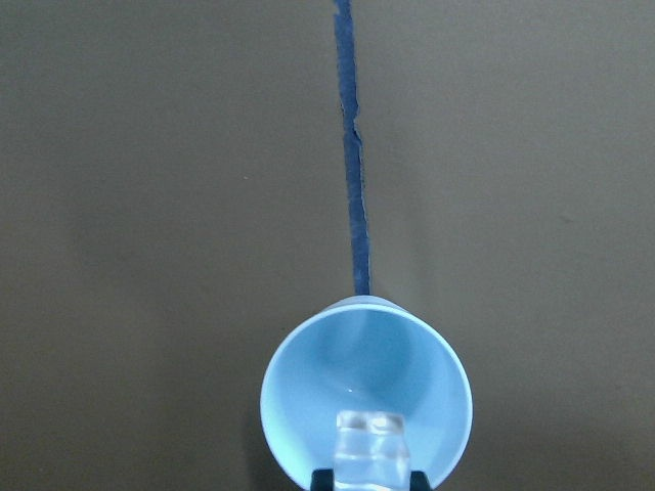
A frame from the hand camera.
Q1. Is the point at (627, 105) more distant from the camera than 40 cm? (Y/N)
A1. N

Q2. what is distance between the point at (499, 282) and the point at (52, 35)
A2. 27.6 cm

Q3. I want to know how far the point at (295, 122) is from the camera.
A3. 25.1 cm

Q4. What distance separates the point at (52, 35) from the camera?
A4. 25.8 cm

Q5. please estimate depth for the point at (258, 442)
A5. 26.3 cm

Q6. Please tell me the depth of the point at (352, 79) as seen from the camera.
A6. 24.7 cm

Q7. Depth reading at the point at (501, 455)?
A7. 25.3 cm

Q8. Along the viewing direction, how far away is the point at (499, 282)?
A8. 24.8 cm

